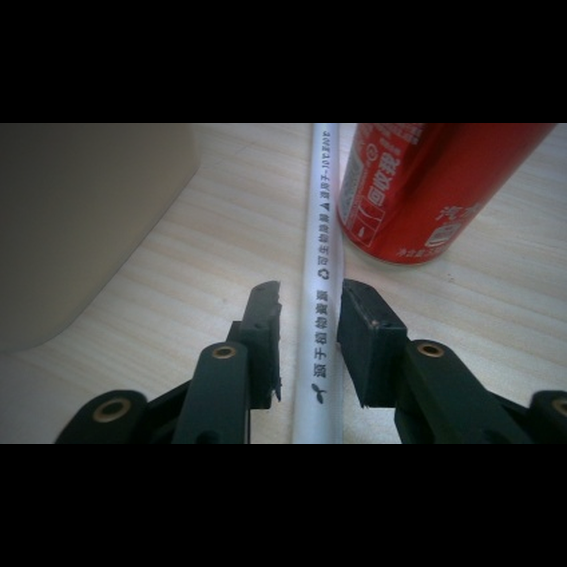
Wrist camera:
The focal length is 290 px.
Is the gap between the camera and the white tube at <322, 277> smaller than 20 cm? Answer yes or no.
yes
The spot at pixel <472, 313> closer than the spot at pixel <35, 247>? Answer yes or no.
no
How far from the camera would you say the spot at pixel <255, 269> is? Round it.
Somewhere near 13 cm.
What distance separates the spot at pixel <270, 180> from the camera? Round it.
Around 16 cm.
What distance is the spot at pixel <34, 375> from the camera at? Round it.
Around 11 cm.
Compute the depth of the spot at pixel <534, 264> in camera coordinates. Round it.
It's 14 cm away.
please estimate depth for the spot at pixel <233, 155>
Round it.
That's 17 cm.
